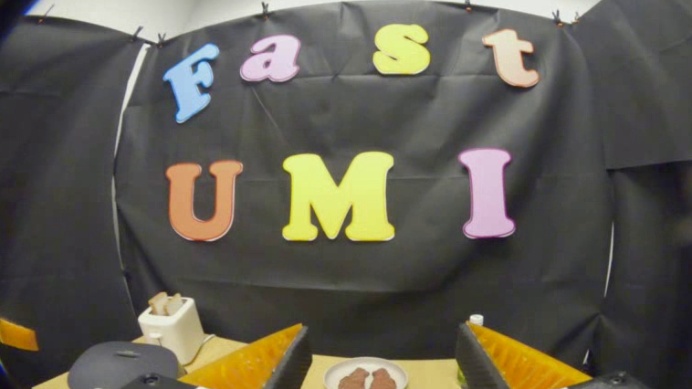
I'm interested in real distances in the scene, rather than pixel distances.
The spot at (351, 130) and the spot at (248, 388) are 0.931 metres apart.
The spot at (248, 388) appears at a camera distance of 0.079 metres.
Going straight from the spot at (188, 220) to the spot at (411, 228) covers 0.768 metres.
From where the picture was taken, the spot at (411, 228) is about 0.880 metres away.
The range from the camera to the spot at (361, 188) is 0.933 metres.
